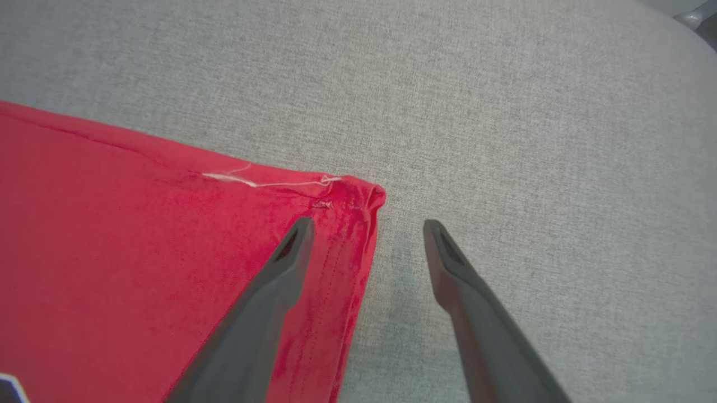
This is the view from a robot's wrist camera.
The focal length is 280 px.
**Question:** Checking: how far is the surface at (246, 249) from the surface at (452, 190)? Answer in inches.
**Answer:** 4.4 in.

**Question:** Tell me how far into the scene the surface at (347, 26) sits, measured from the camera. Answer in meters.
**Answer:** 0.163 m.

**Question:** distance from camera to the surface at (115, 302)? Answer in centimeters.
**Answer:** 12.5 cm.

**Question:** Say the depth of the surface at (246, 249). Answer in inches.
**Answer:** 5.2 in.

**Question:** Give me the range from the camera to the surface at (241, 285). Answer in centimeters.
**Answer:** 12.9 cm.

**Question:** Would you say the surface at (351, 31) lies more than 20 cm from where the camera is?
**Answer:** No.

